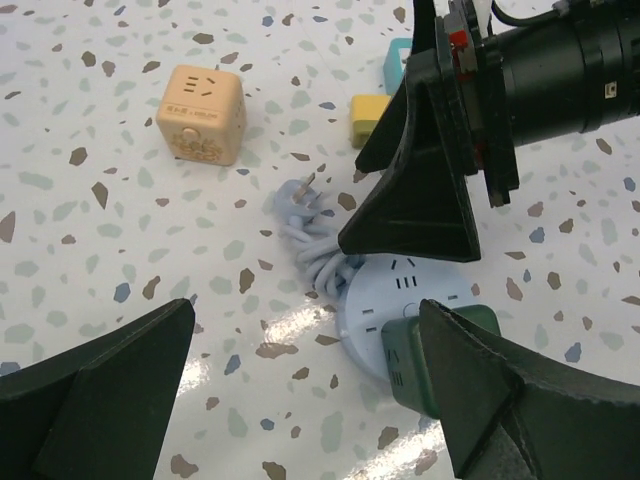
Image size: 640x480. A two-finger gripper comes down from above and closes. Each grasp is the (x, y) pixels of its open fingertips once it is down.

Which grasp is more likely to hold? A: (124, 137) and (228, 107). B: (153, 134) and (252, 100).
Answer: B

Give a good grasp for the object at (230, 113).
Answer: [[152, 117], [257, 131]]

